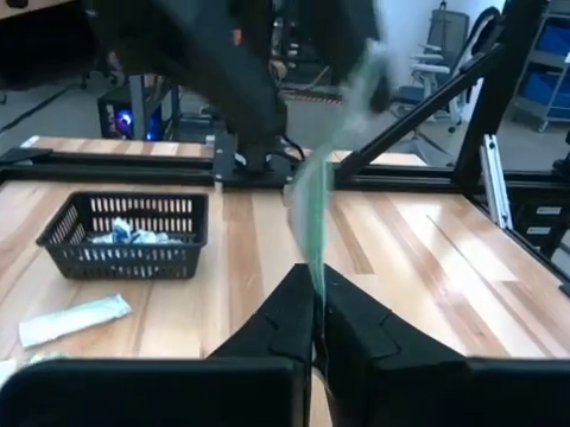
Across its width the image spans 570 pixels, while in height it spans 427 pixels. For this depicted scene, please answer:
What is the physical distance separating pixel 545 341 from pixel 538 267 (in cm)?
14.3

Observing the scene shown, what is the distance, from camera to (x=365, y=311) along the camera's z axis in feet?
0.246

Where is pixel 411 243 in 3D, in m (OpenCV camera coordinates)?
(0.165, 0.040, 0.507)

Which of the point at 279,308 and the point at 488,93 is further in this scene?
the point at 488,93

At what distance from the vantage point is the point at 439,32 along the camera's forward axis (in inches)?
138.36

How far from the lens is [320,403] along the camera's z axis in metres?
0.293

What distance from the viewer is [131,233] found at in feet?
1.399

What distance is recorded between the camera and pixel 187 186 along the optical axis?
1.926ft

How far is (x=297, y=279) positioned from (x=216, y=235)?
1.301 ft

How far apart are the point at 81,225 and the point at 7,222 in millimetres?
107

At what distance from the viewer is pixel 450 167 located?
68.4 centimetres

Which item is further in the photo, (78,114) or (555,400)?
(78,114)

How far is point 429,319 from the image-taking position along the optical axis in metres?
0.385

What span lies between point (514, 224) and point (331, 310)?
0.727m

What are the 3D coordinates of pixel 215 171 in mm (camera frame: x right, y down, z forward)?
(-107, -65, 593)

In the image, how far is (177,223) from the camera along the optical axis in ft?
1.524

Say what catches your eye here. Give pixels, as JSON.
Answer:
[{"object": "pale green-white strip", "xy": [314, 196]}]

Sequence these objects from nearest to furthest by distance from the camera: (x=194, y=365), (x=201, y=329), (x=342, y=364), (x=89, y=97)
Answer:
1. (x=194, y=365)
2. (x=342, y=364)
3. (x=201, y=329)
4. (x=89, y=97)
